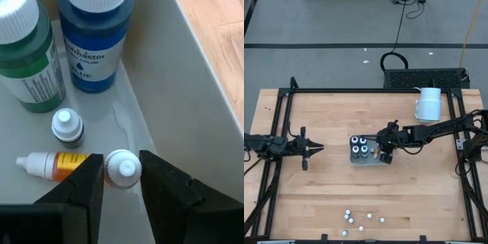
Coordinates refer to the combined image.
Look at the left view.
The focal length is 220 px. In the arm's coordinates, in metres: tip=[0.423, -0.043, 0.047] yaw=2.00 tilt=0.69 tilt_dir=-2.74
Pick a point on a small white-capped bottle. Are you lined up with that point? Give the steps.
Small white-capped bottle: at (122, 168)
Going straight down, the gripper lands at: (122, 158)
Gap right in the image ~ -0.002 m
Gap up in the image ~ -0.007 m
Image right, in the arm's axes = (cos(yaw), sin(yaw)) = (cos(2.00), sin(2.00)) = (-0.416, 0.909)
Image up, in the arm's axes = (-sin(yaw), cos(yaw)) = (-0.909, -0.416)
Move = gap right * image right + gap up * image up = -0.002 * (-0.416, 0.909) + (-0.007) * (-0.909, -0.416) = (0.007, 0.001) m
Target = tip + move = (0.423, -0.043) + (0.007, 0.001) = (0.430, -0.042) m
Length of the move = sqrt(0.007**2 + 0.001**2) = 0.007 m
Lined up (within 0.02 m)? 0.007 < 0.02, so yes
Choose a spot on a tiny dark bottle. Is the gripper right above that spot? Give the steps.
Tiny dark bottle: at (66, 126)
Going straight down, the gripper lands at: (122, 158)
Gap right in the image ~ -0.028 m
Gap up in the image ~ 0.017 m
Image right, in the arm's axes = (cos(yaw), sin(yaw)) = (cos(2.00), sin(2.00)) = (-0.416, 0.909)
Image up, in the arm's axes = (-sin(yaw), cos(yaw)) = (-0.909, -0.416)
Move = gap right * image right + gap up * image up = -0.028 * (-0.416, 0.909) + 0.017 * (-0.909, -0.416) = (-0.004, -0.033) m
Target = tip + move = (0.423, -0.043) + (-0.004, -0.033) = (0.419, -0.076) m
Length of the move = sqrt((-0.004)**2 + (-0.033)**2) = 0.033 m
Lined up (within 0.02 m)? 0.033 >= 0.02, so no
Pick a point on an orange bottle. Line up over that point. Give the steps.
Orange bottle: at (51, 165)
Going straight down, the gripper lands at: (122, 158)
Gap right in the image ~ -0.041 m
Gap up in the image ~ 0.000 m
Image right, in the arm's axes = (cos(yaw), sin(yaw)) = (cos(2.00), sin(2.00)) = (-0.416, 0.909)
Image up, in the arm's axes = (-sin(yaw), cos(yaw)) = (-0.909, -0.416)
Move = gap right * image right + gap up * image up = -0.041 * (-0.416, 0.909) + 0.000 * (-0.909, -0.416) = (0.017, -0.037) m
Target = tip + move = (0.423, -0.043) + (0.017, -0.037) = (0.440, -0.080) m
Length of the move = sqrt(0.017**2 + (-0.037)**2) = 0.041 m
Already lined up (within 0.02 m)? 0.041 >= 0.02, so no
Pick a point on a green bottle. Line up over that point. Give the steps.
Green bottle: at (14, 50)
Going straight down, the gripper lands at: (122, 158)
Gap right in the image ~ -0.046 m
Gap up in the image ~ 0.036 m
Image right, in the arm's axes = (cos(yaw), sin(yaw)) = (cos(2.00), sin(2.00)) = (-0.416, 0.909)
Image up, in the arm's axes = (-sin(yaw), cos(yaw)) = (-0.909, -0.416)
Move = gap right * image right + gap up * image up = -0.046 * (-0.416, 0.909) + 0.036 * (-0.909, -0.416) = (-0.014, -0.057) m
Target = tip + move = (0.423, -0.043) + (-0.014, -0.057) = (0.409, -0.100) m
Length of the move = sqrt((-0.014)**2 + (-0.057)**2) = 0.059 m
Already lined up (within 0.02 m)? 0.059 >= 0.02, so no
